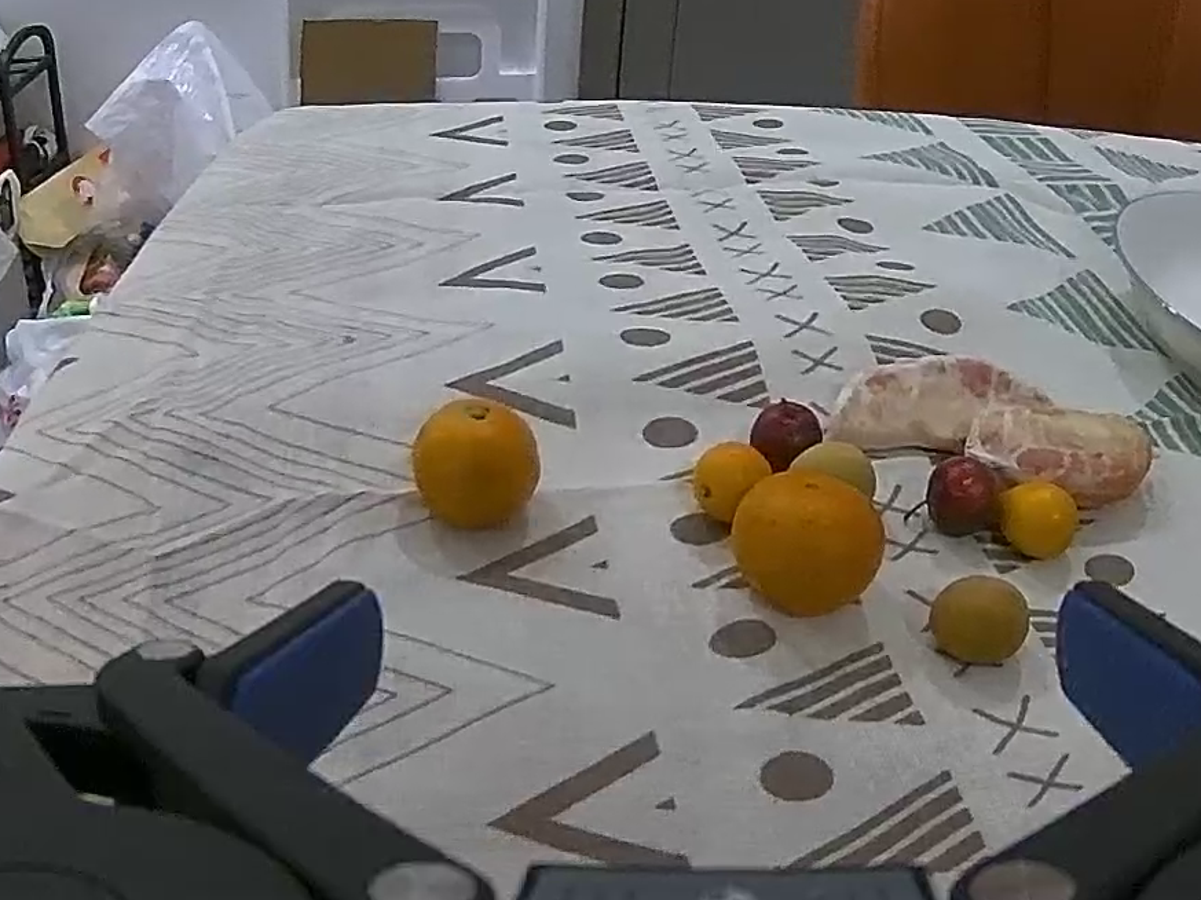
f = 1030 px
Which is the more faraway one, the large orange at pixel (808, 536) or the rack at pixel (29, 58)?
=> The rack is further.
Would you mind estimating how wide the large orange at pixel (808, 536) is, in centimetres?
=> Looks like 4.2 cm.
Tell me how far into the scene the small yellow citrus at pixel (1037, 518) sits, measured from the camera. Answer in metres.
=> 0.309 m or so.
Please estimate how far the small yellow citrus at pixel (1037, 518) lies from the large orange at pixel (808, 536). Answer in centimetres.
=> That's roughly 8.4 cm.
